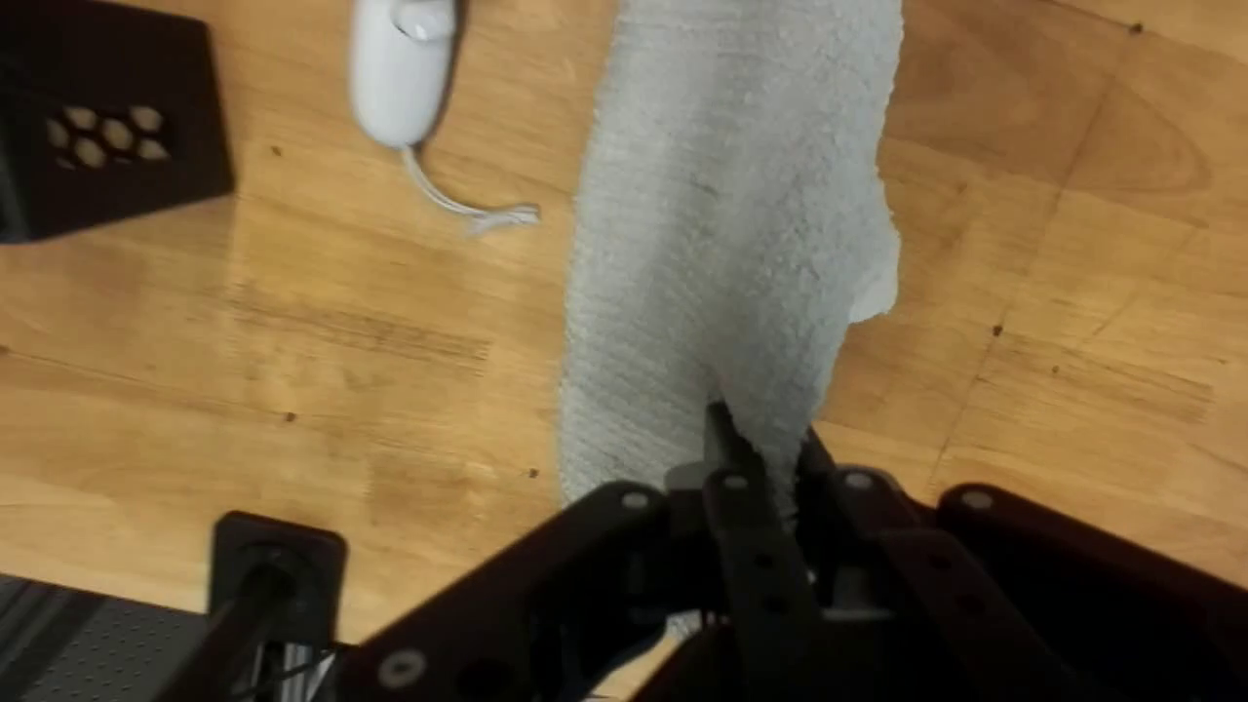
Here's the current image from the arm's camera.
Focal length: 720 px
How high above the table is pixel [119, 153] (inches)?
Its height is 3 in.
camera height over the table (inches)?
It's 14 in up.
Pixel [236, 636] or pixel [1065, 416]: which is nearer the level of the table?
It's pixel [1065, 416].
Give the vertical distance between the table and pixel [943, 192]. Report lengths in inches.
Its height is 0 in.
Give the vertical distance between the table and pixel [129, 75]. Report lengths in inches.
It's 3 in up.
